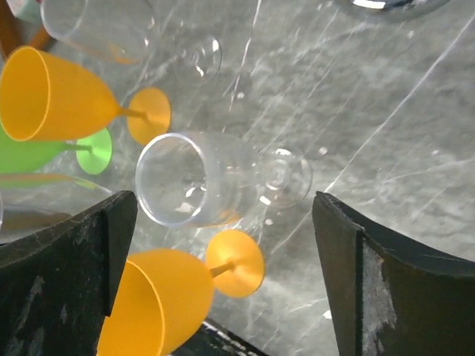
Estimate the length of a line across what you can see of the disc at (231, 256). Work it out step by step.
True size ≈ 7.3 cm
Edges: (222, 232), (248, 295)
Size in the image = √((248 - 222)² + (295 - 232)²) = 68 px
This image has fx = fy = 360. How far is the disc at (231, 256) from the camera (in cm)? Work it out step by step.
Depth = focal length × true size / size in the image = 360 × 7.3 / 68 = 38.6 cm
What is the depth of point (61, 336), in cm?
8.7
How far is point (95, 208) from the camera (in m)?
0.12
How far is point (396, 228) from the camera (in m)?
0.32
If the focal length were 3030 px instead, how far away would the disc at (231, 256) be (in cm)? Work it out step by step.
Depth = focal length × true size / size in the image = 3030 × 7.3 / 68 = 325.3 cm
